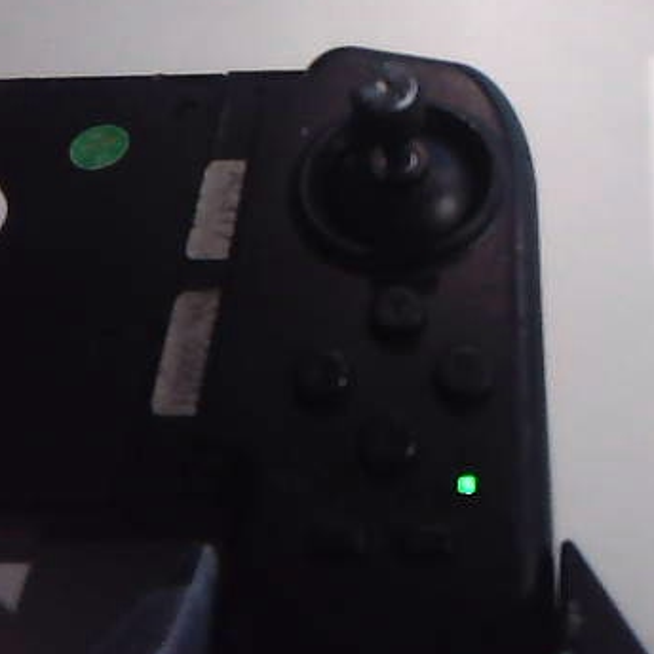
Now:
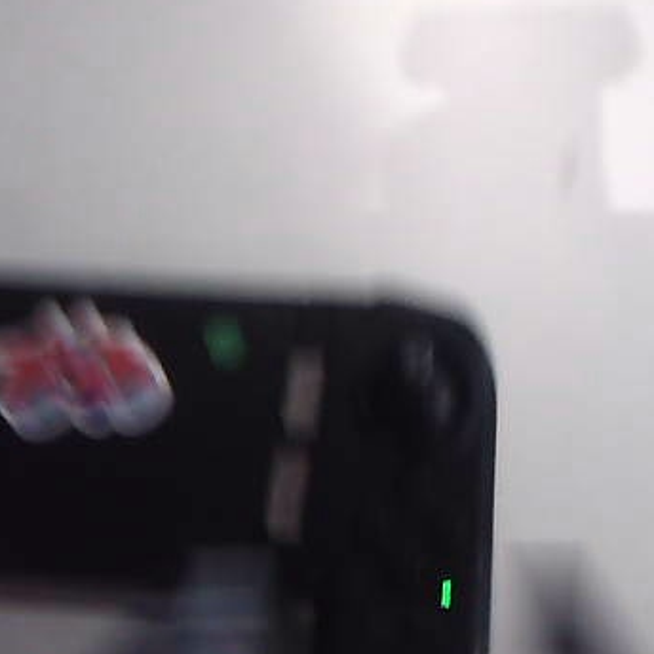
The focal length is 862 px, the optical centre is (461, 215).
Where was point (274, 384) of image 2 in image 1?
[173, 194]
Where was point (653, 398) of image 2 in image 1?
out of view
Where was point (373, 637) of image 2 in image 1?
on the gripper
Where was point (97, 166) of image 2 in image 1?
out of view
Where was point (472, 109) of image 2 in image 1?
out of view
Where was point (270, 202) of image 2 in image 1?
out of view
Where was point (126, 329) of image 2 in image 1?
out of view
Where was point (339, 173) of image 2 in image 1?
out of view
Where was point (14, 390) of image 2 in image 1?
out of view
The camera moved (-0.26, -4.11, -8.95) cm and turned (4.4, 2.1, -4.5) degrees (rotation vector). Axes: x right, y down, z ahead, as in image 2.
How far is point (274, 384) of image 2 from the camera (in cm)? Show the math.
In image 1: (173, 194)
Lens distortion: small
Corrected for the turn = (173, 194) rotated by (-4.4, -2.1, 4.5) degrees = (137, 236)
Disparity in y = 236 − 384 = -148 px
Pixels from centre = 236 − 215 = 21 px
Depth = (focal length × move down − pixels from centre × move ahead) / disparity = (862 × (-4.11) − 21 × (-8.95)) / (-148) = (-3542.82 − (-187.95)) / (-148) = -3354.87 / (-148) = 22.7 cm
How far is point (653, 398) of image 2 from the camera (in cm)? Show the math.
In image 1: out of view, so can't triangulate
Depth ≈ 25.6 cm
